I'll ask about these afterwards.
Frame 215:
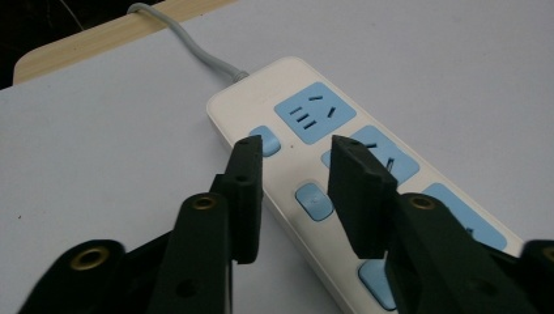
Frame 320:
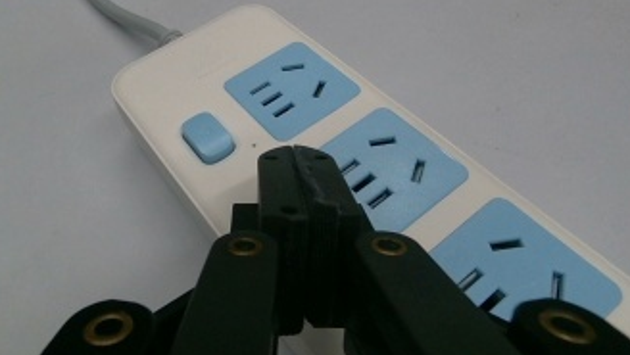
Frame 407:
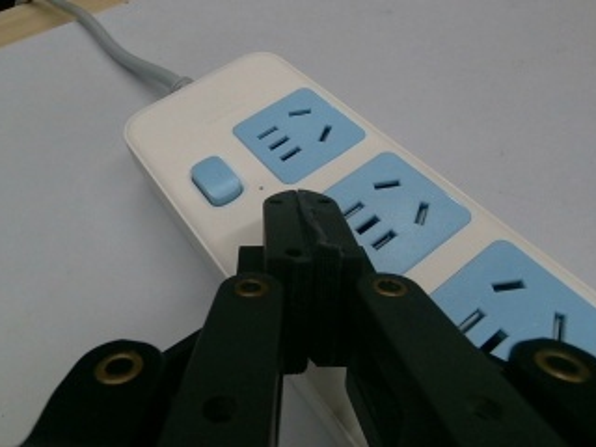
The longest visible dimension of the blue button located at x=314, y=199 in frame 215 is 18 mm.
